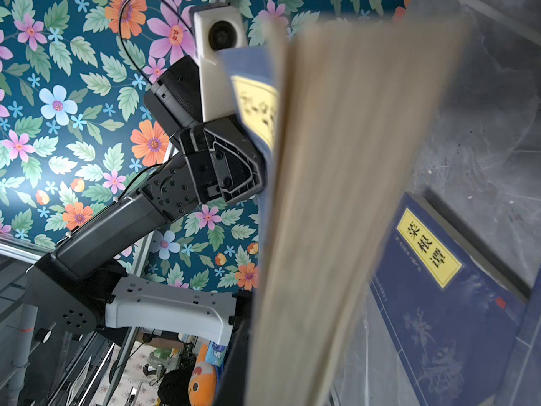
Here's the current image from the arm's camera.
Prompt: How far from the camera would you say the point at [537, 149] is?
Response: about 9.0 in

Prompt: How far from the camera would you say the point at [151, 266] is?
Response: about 31.0 in

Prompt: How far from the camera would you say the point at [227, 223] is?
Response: about 29.6 in

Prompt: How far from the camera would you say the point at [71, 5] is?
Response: about 21.7 in

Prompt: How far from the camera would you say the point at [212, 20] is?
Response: about 6.9 in

